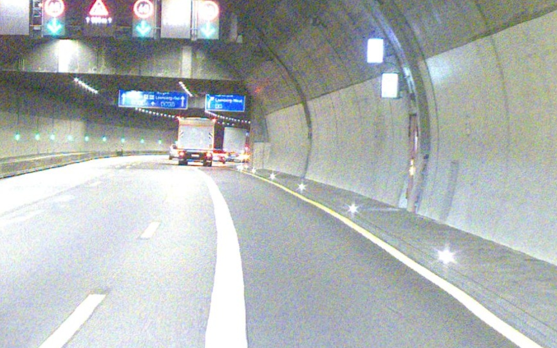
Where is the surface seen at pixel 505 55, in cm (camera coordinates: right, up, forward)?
(339, 176, 3292)

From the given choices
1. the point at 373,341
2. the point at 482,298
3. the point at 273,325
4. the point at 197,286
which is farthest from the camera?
the point at 197,286

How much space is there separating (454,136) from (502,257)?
14364 mm

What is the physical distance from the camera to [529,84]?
31118mm

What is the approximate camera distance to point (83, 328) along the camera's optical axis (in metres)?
17.5

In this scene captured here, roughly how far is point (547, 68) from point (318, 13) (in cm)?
3539

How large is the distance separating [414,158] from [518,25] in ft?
67.4

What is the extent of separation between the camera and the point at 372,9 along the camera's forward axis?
50037mm

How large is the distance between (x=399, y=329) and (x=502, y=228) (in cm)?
1536

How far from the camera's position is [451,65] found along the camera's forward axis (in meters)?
41.1

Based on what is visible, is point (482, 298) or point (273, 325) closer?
point (273, 325)

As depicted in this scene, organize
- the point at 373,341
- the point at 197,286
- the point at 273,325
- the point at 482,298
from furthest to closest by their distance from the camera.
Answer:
the point at 197,286, the point at 482,298, the point at 273,325, the point at 373,341

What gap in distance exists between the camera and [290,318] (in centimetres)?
1888

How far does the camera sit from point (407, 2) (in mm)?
42678

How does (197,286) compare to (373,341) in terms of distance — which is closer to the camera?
(373,341)

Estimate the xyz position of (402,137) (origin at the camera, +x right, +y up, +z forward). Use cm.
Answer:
(308, 90, 5478)

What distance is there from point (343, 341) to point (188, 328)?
1.44 metres

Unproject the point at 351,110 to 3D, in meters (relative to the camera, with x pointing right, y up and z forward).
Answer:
(2.45, 2.10, 73.60)

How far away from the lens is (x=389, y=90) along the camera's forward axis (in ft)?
188

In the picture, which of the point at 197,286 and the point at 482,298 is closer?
the point at 482,298

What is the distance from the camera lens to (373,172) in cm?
6335

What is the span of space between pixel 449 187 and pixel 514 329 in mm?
24398

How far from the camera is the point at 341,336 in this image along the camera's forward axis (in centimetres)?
1724
